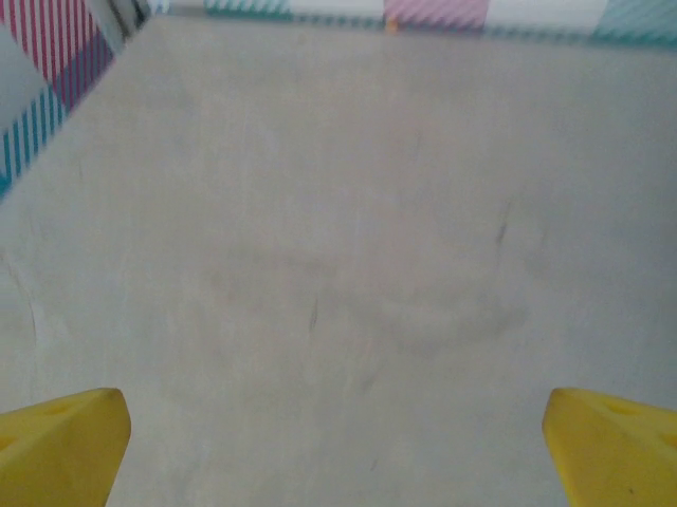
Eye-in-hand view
The range from the camera to point (125, 70) is 33.6 centimeters.
Comparing point (430, 17) and point (183, 238), the more distant object is point (430, 17).
From point (496, 196) to point (430, 17) it is 20.7 centimeters.
From the camera, point (353, 120) is more distant than point (496, 196) by 4.2 centimeters.
Measured from the camera, point (264, 463) is 17.9 centimeters away.
